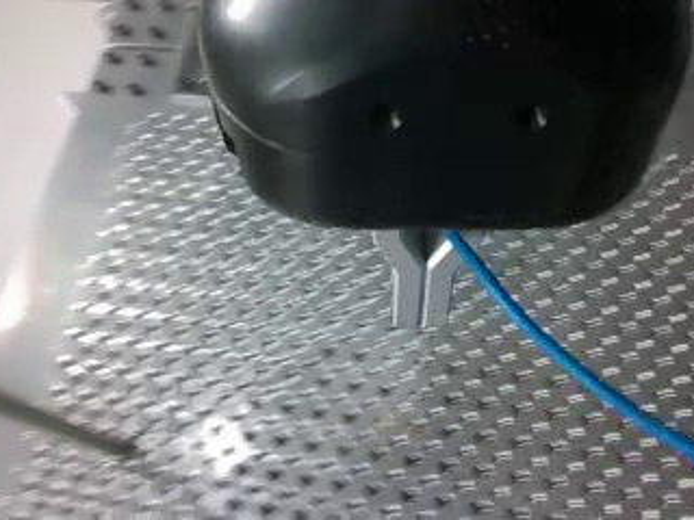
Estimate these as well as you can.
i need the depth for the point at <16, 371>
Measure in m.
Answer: 0.443 m
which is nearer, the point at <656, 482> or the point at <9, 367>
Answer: The point at <656, 482>
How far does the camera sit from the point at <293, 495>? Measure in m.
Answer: 0.384 m
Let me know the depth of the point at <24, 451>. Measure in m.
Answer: 0.418 m
